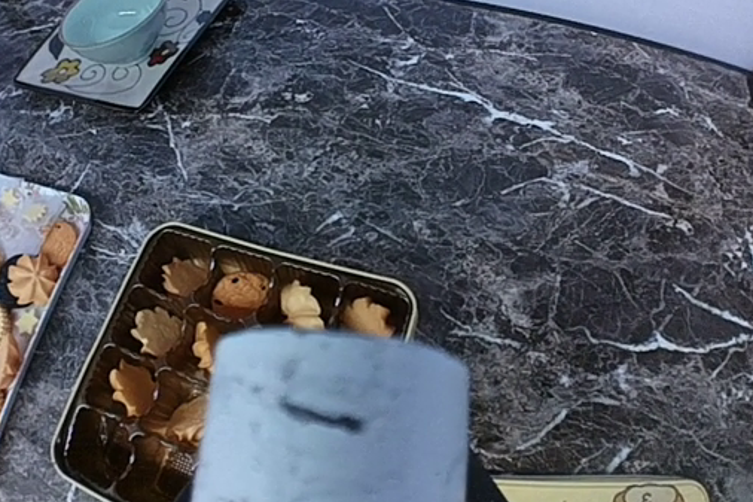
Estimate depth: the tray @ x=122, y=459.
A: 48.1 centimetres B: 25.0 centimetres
B
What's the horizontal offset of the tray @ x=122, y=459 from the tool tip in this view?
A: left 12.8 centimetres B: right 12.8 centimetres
A
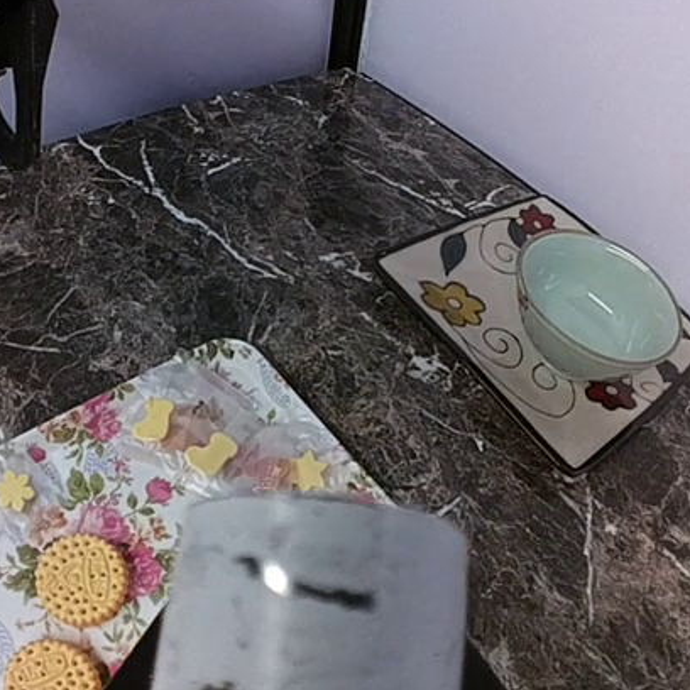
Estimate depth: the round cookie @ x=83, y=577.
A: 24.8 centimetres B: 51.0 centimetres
A
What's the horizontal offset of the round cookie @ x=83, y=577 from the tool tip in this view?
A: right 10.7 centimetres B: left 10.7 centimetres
B
